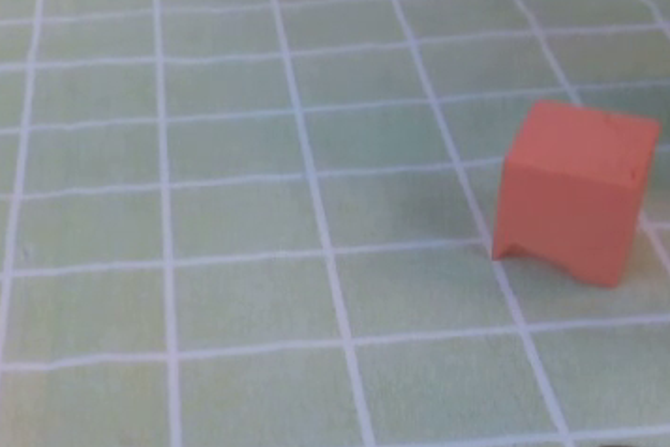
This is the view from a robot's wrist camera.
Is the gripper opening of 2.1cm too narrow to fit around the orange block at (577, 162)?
Yes
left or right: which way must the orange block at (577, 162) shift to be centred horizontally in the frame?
left
